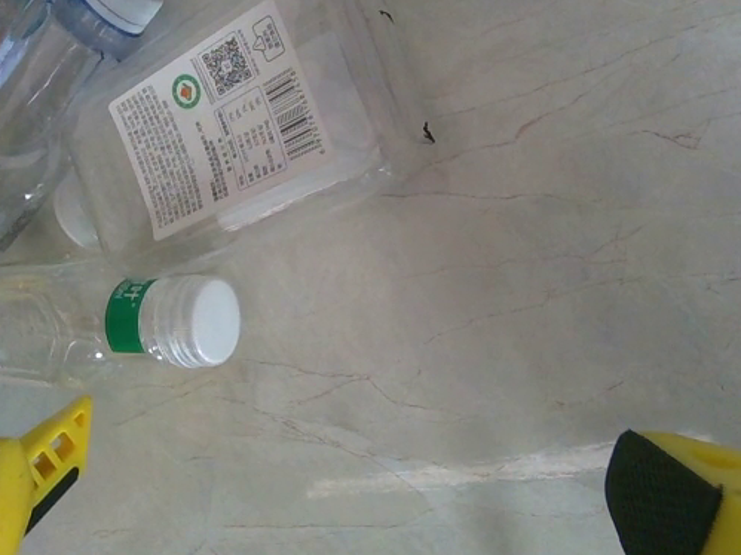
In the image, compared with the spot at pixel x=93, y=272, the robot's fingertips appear lower.
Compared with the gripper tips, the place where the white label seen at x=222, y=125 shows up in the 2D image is higher.
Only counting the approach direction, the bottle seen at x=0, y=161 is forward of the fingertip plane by 19.9 cm.
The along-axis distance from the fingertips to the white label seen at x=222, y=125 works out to 14.4 cm.
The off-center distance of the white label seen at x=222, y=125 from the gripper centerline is 3.4 cm left.
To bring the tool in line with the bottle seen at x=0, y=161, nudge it left.
